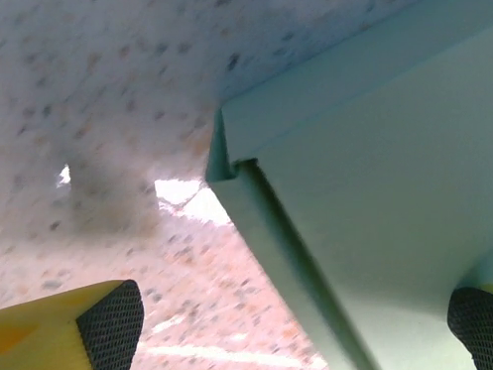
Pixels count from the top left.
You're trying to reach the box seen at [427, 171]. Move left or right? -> right
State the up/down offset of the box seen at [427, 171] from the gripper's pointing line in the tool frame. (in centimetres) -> 3.4 up
